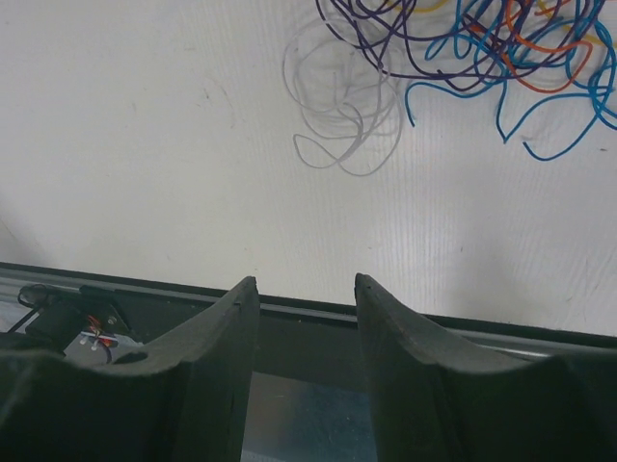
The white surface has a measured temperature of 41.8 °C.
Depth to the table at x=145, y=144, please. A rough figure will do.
About 35 centimetres
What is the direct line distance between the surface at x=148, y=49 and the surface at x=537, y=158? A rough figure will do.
About 30 centimetres
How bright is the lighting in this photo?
The lighting is rather dim, with the lower part of the picture especially dark.
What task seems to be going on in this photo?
The gripper seems to be about to pick up or sort out tangled cords.
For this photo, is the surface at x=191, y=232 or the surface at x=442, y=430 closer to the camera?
The surface at x=442, y=430
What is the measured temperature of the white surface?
The white surface's measured temperature is 41.8 °C.
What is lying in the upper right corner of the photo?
It is a tangle of thin, colourful cords or cables.
